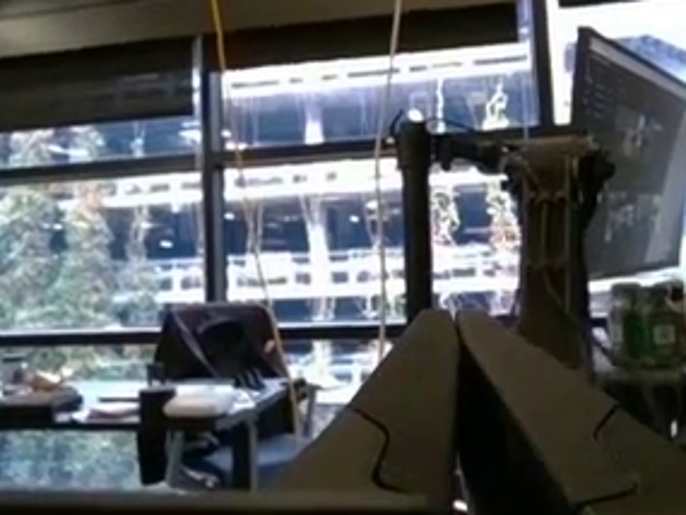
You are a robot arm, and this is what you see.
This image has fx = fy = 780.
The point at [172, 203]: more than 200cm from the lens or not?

Yes.

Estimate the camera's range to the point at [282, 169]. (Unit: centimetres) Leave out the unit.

337.9

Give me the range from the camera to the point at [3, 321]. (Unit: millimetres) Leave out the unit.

3641

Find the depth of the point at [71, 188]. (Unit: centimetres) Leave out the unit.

358.0

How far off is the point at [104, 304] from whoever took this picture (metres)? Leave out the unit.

3.561

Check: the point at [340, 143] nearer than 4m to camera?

Yes.

